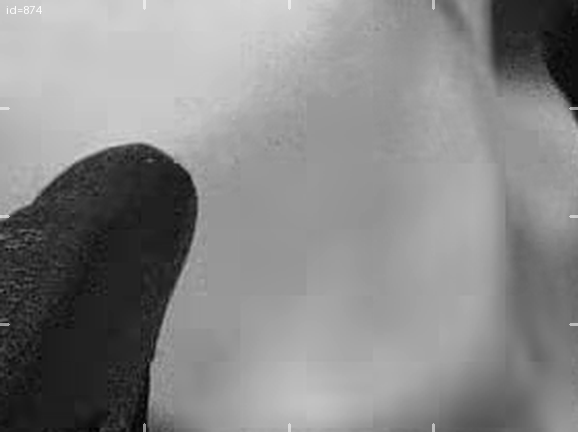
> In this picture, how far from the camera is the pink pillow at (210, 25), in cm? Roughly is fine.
31 centimetres
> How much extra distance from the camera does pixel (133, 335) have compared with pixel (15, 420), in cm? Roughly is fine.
2 centimetres
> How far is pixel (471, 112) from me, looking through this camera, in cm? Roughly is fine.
38 centimetres
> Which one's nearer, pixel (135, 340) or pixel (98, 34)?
pixel (135, 340)
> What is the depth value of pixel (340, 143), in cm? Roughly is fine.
35 centimetres
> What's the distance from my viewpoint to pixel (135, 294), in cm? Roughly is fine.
9 centimetres
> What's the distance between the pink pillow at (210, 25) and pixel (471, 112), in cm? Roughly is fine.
13 centimetres
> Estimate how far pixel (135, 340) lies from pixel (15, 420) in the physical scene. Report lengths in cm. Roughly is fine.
2 centimetres
